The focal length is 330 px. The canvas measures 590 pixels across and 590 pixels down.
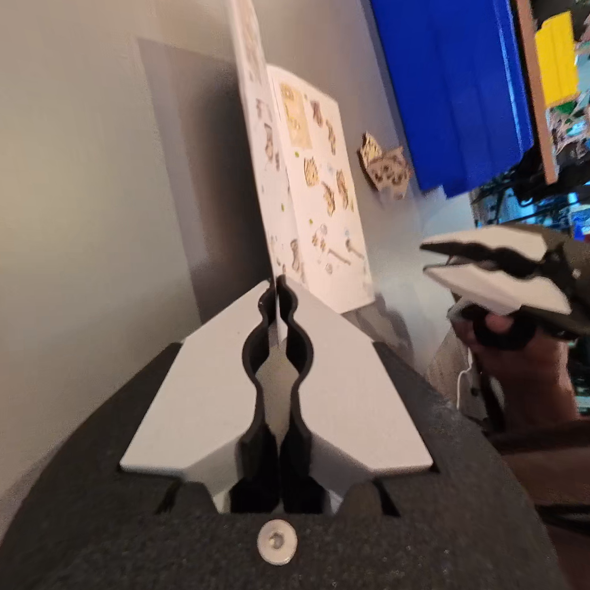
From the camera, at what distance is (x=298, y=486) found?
0.16m

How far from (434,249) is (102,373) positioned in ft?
0.71

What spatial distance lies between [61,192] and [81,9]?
0.08 m

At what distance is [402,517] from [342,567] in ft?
0.05

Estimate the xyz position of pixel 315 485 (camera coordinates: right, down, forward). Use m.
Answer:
(0.011, 0.104, 0.171)

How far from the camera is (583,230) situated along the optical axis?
4974 mm

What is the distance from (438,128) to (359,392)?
0.39 meters

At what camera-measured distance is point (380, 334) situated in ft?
0.92

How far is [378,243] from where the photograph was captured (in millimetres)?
305

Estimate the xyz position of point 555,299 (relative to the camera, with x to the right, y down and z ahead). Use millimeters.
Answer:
(179, 4, 233)

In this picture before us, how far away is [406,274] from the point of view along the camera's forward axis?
0.34 metres

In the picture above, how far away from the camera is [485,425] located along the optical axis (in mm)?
536

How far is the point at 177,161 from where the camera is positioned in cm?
15.4

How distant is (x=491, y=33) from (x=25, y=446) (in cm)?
44.7

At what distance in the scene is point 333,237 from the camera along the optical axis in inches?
9.71

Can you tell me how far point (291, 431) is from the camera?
76mm

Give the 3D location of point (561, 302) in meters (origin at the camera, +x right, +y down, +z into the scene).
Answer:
(0.183, 0.007, 0.233)

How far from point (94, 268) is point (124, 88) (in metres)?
0.08
